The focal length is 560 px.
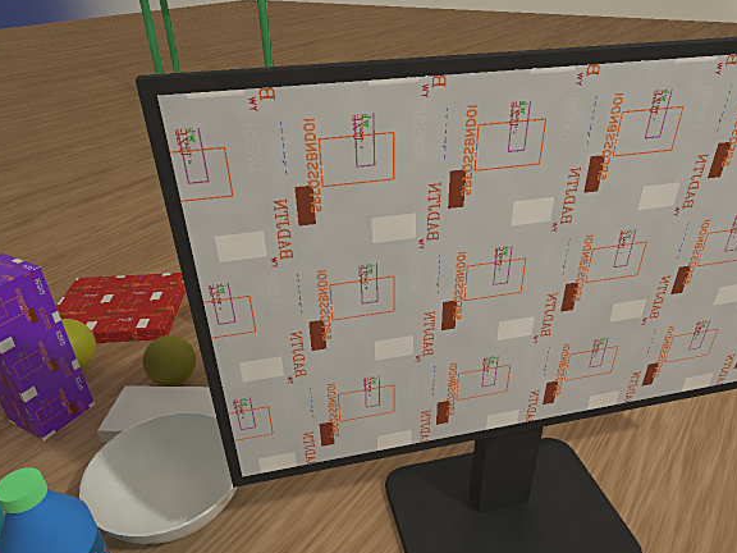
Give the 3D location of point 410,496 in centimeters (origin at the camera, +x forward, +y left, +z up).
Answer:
(57.5, -4.4, -23.0)

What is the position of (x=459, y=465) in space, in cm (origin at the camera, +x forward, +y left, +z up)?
(60.8, -10.1, -20.8)

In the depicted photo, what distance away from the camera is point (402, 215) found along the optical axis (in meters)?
0.361

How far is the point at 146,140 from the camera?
174.8 centimetres

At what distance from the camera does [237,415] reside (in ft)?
1.347

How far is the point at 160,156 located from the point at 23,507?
0.896ft

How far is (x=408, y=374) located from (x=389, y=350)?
3.0 cm

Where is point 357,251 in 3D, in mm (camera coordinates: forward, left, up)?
(367, 7, 16)

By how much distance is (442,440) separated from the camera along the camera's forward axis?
475 mm

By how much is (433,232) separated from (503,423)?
0.204m

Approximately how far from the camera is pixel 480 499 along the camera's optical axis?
0.543 m

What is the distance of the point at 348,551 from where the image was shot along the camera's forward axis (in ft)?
1.748

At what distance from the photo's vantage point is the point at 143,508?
578 mm

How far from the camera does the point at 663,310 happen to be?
45.6cm

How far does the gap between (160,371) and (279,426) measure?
35.1 centimetres

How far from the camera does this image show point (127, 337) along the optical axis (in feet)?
2.756
